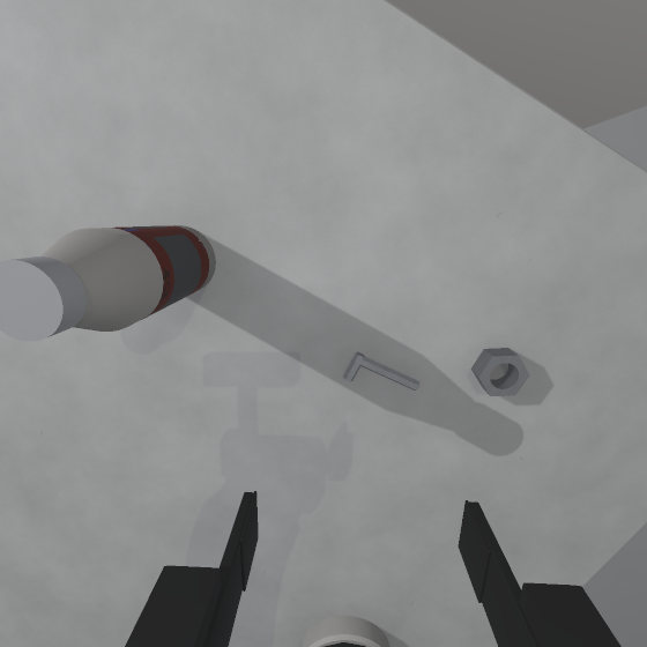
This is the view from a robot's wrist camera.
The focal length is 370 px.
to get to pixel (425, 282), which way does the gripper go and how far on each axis The move is 5.8 centimetres to the right, 4.7 centimetres up and 17.5 centimetres forward.
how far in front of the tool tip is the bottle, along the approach I'd say 5.2 centimetres.
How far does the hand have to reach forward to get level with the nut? 16.6 centimetres.
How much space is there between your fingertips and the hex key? The gap is 16.9 centimetres.
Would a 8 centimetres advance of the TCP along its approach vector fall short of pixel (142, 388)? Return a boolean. True
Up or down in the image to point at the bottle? It has to go up to point at the bottle.
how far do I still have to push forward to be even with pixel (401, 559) Roughly 17.1 centimetres ahead of the tips.
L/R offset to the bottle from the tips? That's 10.5 centimetres to the left.
